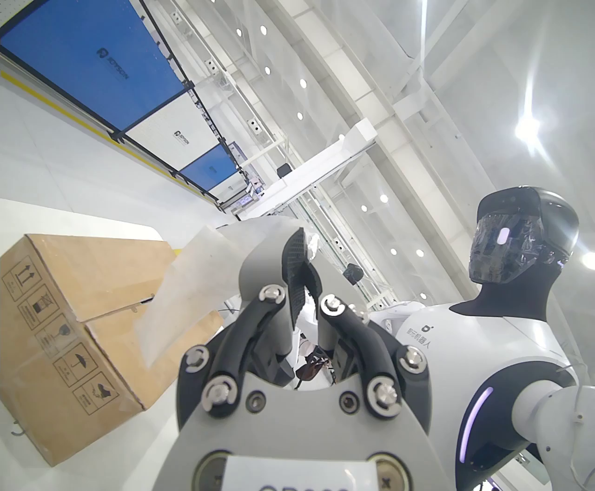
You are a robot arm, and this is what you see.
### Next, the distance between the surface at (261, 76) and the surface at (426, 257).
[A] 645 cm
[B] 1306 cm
A

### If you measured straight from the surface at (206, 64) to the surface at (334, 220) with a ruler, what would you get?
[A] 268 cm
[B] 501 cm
B

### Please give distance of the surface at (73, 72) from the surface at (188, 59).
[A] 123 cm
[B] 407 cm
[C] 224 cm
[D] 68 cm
B

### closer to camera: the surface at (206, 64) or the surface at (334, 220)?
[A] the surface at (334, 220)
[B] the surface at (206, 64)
B

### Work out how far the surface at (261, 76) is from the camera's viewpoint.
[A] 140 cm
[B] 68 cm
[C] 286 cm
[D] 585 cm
D

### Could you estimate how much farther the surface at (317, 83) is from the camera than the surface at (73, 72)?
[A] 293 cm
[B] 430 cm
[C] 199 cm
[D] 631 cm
A

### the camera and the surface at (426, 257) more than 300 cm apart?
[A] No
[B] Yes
B

